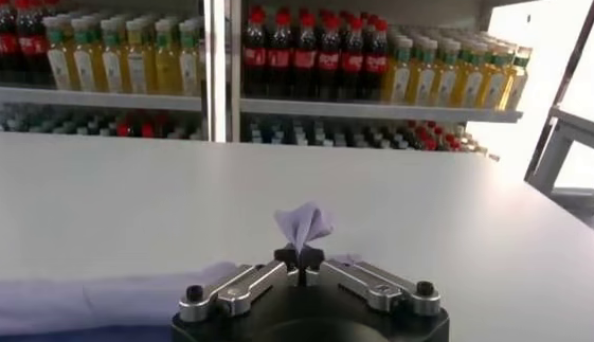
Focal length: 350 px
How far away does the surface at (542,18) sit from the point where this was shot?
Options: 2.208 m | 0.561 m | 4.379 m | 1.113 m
1.113 m
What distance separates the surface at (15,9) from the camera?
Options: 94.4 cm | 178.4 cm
94.4 cm
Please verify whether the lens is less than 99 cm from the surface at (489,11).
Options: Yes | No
No
